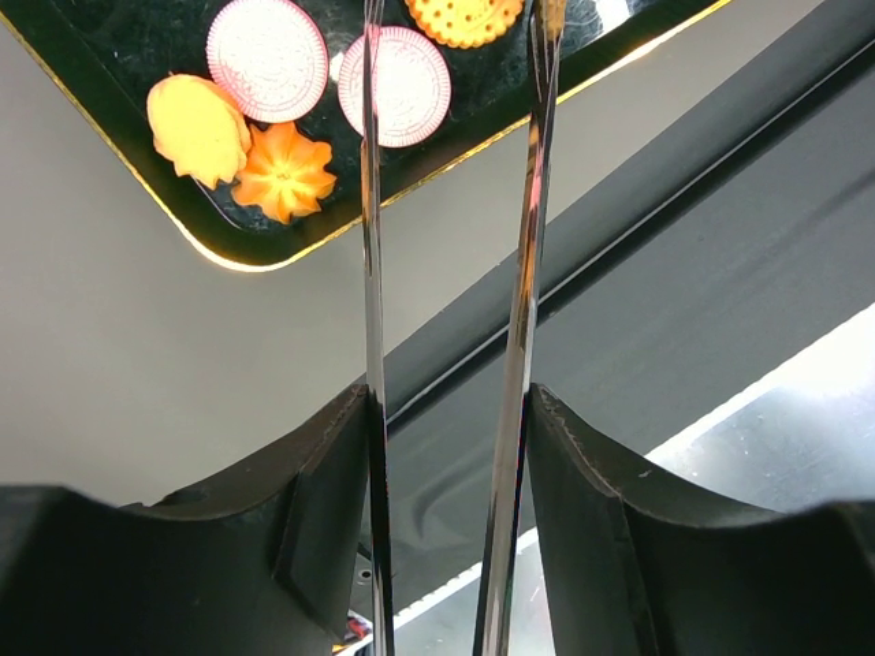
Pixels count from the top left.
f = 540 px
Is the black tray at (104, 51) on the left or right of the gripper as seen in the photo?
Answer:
left
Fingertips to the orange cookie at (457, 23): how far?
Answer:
approx. 143 millimetres
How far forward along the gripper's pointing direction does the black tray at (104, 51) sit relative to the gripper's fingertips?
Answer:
approx. 129 millimetres
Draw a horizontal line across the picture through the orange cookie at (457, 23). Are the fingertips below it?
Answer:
yes
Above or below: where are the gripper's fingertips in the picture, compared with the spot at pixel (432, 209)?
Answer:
below
